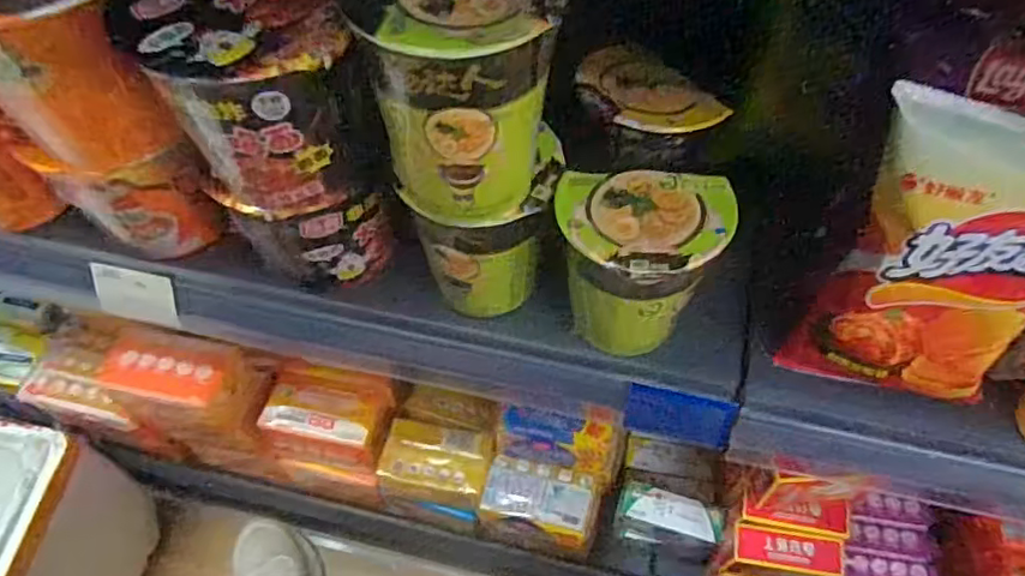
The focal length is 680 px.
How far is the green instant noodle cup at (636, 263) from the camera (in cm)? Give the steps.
Edge pixels: (644, 169), (644, 355)
Real size: about 12.3 cm
Apparent size = 355 - 169 = 186 px
Depth = focal length * real size / apparent size = 680 * 12.3 / 186 = 45.0 cm
